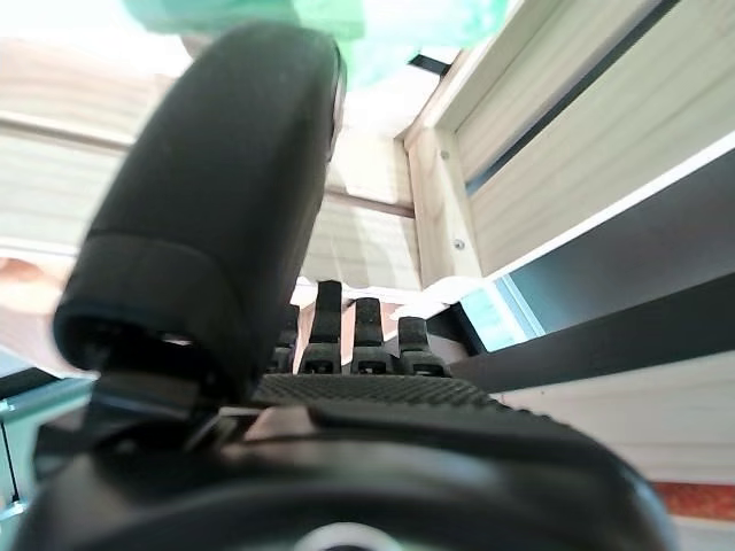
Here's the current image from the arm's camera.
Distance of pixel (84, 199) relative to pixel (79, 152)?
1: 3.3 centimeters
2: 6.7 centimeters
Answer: 1: 3.3 centimeters
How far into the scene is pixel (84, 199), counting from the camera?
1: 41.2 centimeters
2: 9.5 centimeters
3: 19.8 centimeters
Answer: 3: 19.8 centimeters
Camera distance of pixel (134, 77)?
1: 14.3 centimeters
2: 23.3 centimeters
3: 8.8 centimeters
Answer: 2: 23.3 centimeters
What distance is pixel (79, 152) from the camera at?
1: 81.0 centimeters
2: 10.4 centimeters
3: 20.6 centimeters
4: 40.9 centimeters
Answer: 3: 20.6 centimeters
